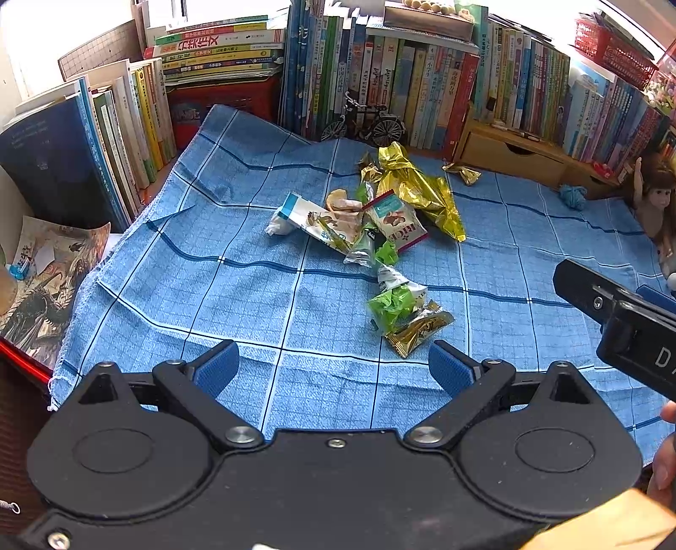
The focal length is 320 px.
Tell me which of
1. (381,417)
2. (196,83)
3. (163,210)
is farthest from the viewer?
(196,83)

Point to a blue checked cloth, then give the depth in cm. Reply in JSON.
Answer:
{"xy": [237, 296], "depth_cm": 37.0}

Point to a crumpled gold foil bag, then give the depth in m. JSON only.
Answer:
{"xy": [423, 191], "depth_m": 0.418}

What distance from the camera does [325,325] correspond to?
361 millimetres

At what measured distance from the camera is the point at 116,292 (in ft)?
0.976

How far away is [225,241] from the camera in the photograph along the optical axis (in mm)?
422

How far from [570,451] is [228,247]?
16.48 inches

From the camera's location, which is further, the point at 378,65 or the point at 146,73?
the point at 378,65

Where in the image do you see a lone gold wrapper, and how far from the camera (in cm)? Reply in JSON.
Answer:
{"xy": [464, 172], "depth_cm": 53.7}

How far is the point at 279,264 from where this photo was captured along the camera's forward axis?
15.81 inches

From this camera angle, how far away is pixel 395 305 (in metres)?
0.344

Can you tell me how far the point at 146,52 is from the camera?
17.15 inches

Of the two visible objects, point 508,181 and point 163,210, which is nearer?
point 163,210

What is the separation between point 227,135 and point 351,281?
1.137 ft

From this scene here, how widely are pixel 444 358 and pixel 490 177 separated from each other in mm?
565

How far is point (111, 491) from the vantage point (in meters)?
0.035

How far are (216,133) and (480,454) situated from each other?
0.569m

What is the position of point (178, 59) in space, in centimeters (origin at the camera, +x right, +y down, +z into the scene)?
(-29.6, -39.2, 44.5)

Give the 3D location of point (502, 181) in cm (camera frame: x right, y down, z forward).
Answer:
(33.5, -17.4, 56.0)

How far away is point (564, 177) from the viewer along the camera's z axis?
547mm
